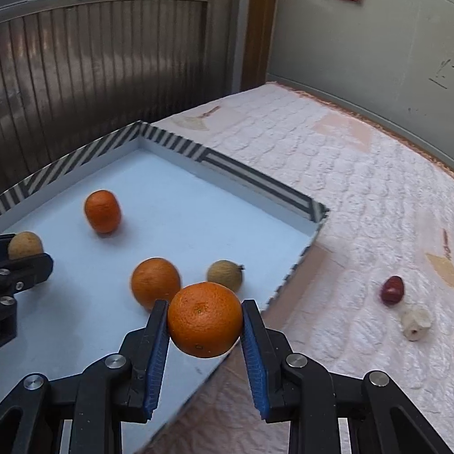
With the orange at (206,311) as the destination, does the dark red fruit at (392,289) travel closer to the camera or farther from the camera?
closer
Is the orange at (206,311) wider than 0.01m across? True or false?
true
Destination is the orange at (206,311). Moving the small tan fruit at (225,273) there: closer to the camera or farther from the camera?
closer
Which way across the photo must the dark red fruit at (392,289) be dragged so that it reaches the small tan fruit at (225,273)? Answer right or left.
left
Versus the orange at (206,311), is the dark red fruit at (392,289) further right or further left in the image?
right
